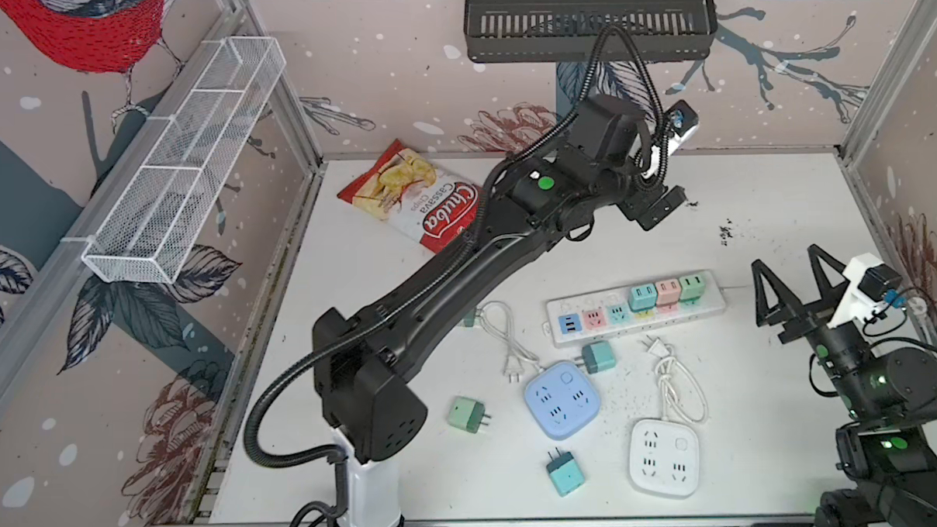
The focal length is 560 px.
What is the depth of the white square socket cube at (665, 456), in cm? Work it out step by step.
Opposite edges: (629, 456), (701, 456)
Physical size ~ 10.3 cm
Size in the image = 701 - 629 = 72 px
Depth = focal length * physical size / size in the image = 560 * 10.3 / 72 = 80.1 cm
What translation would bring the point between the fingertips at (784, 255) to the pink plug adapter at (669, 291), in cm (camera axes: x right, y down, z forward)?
-10.6, 7.9, 20.9
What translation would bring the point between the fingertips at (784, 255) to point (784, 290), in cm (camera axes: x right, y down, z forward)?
-2.8, 3.4, -6.9
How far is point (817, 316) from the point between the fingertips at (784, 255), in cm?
10.4
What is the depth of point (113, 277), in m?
0.67
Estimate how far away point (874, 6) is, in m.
1.00
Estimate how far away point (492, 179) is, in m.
0.56
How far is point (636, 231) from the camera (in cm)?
70.3
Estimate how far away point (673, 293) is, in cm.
93.6
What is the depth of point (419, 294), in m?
0.47
